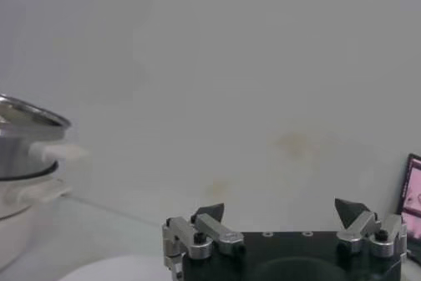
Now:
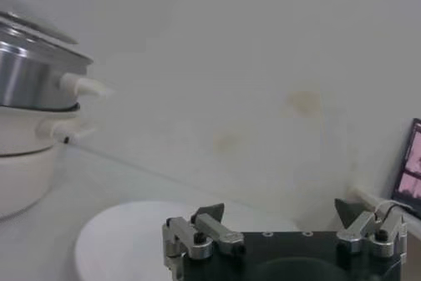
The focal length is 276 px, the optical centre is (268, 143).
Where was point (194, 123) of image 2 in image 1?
[183, 170]
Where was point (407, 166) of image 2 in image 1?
[405, 205]
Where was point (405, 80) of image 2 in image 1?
[395, 116]
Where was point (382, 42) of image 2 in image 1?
[367, 80]
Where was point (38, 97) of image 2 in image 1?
[11, 167]
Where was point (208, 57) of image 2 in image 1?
[195, 106]
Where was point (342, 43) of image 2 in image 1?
[326, 85]
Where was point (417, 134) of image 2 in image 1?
[413, 170]
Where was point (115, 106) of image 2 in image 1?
[109, 157]
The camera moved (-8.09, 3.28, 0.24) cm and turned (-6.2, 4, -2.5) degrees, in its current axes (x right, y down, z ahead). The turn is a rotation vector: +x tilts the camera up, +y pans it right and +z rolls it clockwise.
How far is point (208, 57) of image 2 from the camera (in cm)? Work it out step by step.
Match in image 1: (195, 106)
Lens distortion: small
With the camera's turn undone = (195, 106) rotated by (6.2, -4, 2.5) degrees = (175, 70)
Parallax in x = 175 - 208 = -33 px
Pixels from centre = 175 - 268 = -93 px
Depth = (focal length * move right - pixels from centre * move ahead) / parallax = (276 * (-8.09) - (-93) * 0.24) / (-33) = (-2232.84 - (-22.32)) / (-33) = -2210.52 / (-33) = 67.0 cm
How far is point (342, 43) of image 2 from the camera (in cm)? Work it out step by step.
Match in image 1: (326, 85)
Lens distortion: small
With the camera's turn undone = (326, 85) rotated by (6.2, -4, 2.5) degrees = (311, 56)
Parallax in x = 311 - 342 = -31 px
Pixels from centre = 311 - 268 = 43 px
Depth = (focal length * move right - pixels from centre * move ahead) / parallax = (276 * (-8.09) - 43 * 0.24) / (-31) = (-2232.84 - 10.32) / (-31) = -2243.16 / (-31) = 72.4 cm
